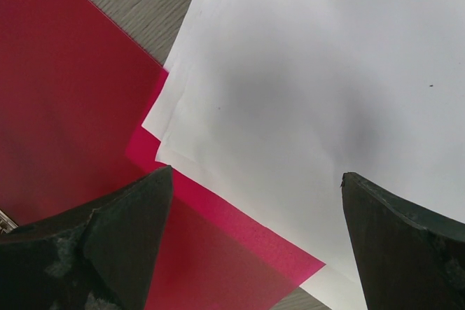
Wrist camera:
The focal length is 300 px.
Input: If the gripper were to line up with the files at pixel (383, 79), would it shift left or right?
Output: Right
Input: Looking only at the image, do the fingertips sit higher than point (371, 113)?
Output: No
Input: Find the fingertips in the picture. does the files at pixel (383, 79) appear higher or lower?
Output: Higher
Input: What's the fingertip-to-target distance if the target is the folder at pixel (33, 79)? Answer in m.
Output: 0.179 metres
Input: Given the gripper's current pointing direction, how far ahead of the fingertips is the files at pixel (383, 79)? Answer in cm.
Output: 3.7 centimetres
